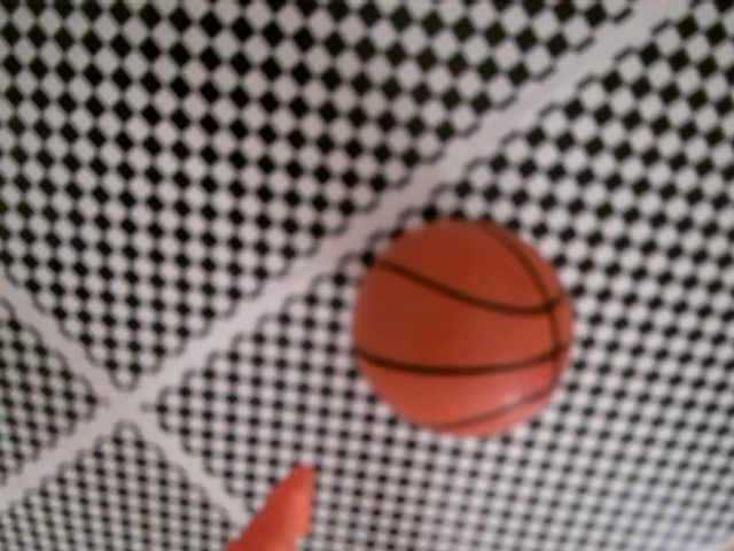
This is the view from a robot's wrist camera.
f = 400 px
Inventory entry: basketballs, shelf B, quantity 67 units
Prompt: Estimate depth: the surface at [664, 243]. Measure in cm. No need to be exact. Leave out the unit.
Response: 13

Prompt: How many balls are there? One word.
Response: One

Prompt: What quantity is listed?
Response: The listed quantity is 67 units.

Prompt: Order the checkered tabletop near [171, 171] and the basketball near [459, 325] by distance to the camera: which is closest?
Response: basketball

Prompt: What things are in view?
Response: An orange basketball and a pointed orange-red gripper tip are in view over a black-and-white checkered surface with pale lines.

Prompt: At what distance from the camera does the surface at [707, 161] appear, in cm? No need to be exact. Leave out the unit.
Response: 13

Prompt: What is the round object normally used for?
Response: Playing basketball

